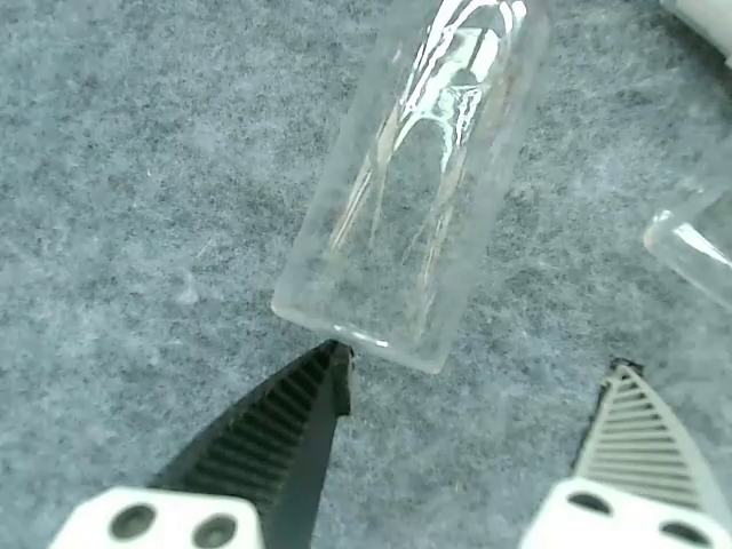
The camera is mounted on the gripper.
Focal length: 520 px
Prompt: What's the distance to the bottle located at column 424, row 170 from the camera position? Report lengths in millimetres. Answer in a sentence.
Response: I'd say 143mm.

Prompt: depth from camera for the spot at column 410, row 410
Report lengths in millimetres. Answer in a sentence.
Response: I'd estimate 135mm.

Prompt: Is the spot at column 402, row 471 more distant from the camera than 300mm?
Response: Nope

Prompt: What's the range from the camera to the spot at column 516, row 475? Report lengths in millimetres. Tell me briefly.
Response: Close to 131mm.

